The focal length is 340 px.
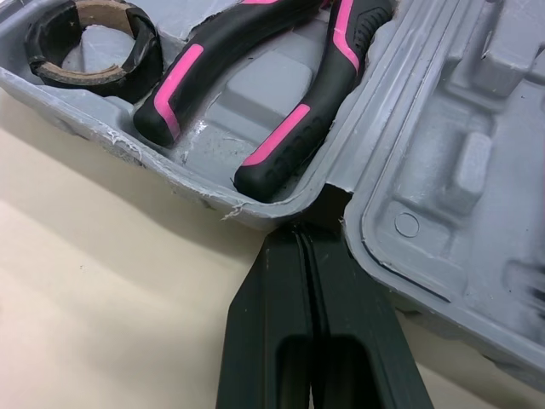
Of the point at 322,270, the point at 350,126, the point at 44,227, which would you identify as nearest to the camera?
the point at 322,270

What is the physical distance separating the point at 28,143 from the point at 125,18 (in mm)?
58

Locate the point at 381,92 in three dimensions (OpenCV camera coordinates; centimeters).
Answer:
(3.3, -3.2, 9.6)

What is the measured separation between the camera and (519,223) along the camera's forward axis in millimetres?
97

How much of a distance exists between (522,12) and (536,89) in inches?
1.12

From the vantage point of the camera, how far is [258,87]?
110mm

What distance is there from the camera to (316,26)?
0.408ft

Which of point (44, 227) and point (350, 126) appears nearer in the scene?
point (350, 126)

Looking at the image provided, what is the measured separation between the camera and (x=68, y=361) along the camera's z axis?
0.094 meters

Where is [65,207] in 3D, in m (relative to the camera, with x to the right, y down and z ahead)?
(-0.068, 0.001, 0.114)

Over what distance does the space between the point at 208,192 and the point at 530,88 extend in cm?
12.3

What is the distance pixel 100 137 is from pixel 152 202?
0.029 metres

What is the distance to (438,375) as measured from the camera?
87 mm

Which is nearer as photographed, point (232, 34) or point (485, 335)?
point (485, 335)

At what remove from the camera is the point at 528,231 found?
0.317ft

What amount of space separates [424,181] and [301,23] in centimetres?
7.4

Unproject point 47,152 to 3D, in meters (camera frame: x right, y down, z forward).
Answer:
(-0.079, -0.018, 0.121)

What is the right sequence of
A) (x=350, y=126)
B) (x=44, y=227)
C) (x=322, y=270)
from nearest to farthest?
(x=322, y=270) < (x=350, y=126) < (x=44, y=227)

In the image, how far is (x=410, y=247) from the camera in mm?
88

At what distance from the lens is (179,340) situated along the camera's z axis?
0.096 m

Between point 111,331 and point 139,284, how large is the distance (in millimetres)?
15

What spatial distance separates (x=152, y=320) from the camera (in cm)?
9.9

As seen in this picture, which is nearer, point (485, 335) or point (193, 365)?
point (485, 335)
